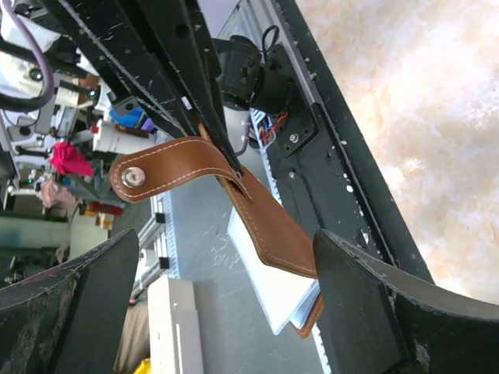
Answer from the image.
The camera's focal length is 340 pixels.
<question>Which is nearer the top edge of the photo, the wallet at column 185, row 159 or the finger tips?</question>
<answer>the wallet at column 185, row 159</answer>
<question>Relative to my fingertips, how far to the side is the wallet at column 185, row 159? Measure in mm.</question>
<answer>19 mm to the left</answer>
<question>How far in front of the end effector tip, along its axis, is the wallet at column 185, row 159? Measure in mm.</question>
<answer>around 32 mm</answer>
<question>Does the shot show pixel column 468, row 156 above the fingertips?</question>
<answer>yes</answer>
